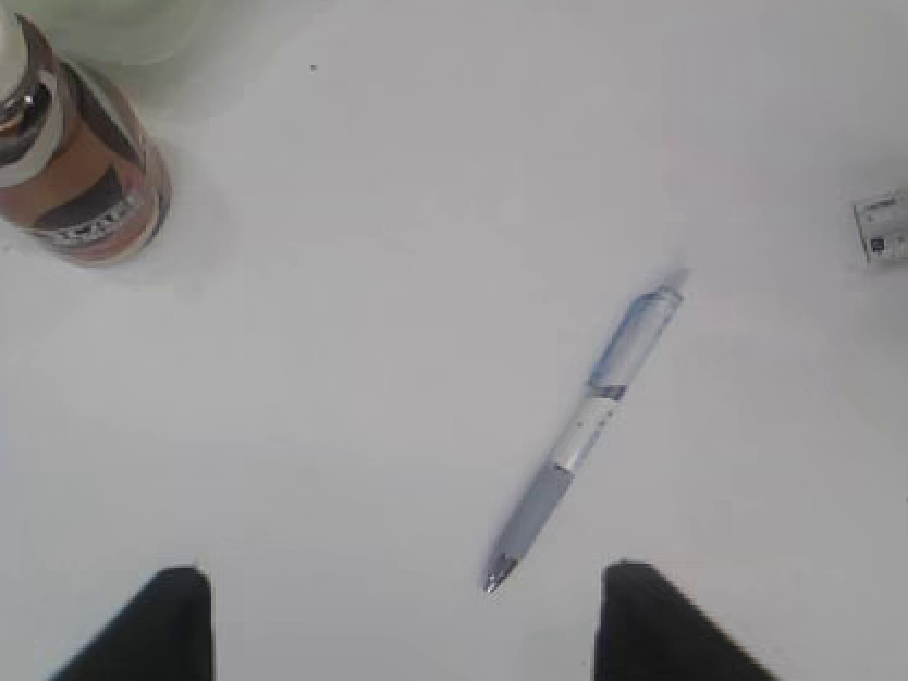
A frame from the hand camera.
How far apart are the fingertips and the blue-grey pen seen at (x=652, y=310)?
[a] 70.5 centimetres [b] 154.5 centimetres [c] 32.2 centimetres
c

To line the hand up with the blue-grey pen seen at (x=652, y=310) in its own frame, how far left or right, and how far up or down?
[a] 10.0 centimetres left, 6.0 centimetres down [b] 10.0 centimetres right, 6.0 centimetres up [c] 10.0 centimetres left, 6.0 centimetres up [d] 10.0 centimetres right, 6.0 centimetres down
d

